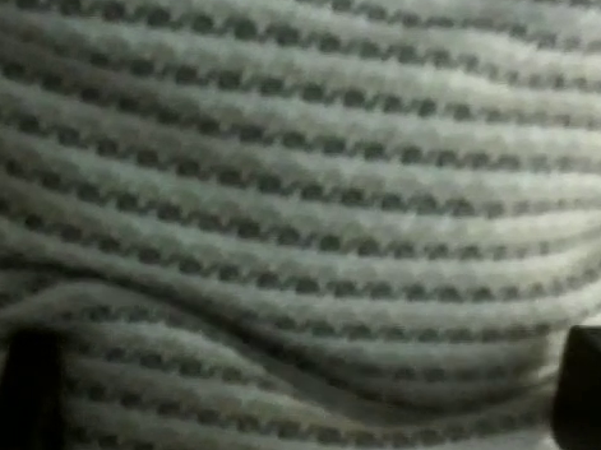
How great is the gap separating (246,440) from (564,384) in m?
0.058

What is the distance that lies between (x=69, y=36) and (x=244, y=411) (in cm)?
6.3

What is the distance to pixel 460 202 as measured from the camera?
14.8cm

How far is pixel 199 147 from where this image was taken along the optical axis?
134 mm

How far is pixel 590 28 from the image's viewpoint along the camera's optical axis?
15.5 centimetres

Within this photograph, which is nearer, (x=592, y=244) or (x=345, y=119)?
(x=345, y=119)

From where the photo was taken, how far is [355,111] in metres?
0.139

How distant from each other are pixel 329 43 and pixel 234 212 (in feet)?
0.089

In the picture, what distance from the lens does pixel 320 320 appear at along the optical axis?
0.146 metres

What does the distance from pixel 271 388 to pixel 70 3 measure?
66 mm

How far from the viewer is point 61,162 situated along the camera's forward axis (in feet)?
0.433

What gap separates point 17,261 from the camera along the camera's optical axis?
5.42 inches

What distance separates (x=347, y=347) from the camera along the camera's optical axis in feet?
0.488

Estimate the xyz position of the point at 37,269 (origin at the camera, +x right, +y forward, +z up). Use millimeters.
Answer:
(-40, 138, -7)

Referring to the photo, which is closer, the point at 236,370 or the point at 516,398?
the point at 236,370

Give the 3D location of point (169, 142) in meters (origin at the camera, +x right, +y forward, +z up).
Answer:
(-0.019, 0.133, 0.012)

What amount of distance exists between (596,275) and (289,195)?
0.061 m

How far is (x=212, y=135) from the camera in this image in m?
0.133

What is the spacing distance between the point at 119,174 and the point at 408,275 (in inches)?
1.85

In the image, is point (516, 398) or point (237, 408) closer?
point (237, 408)

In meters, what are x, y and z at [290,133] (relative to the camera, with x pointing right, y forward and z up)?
(-0.002, 0.136, 0.013)
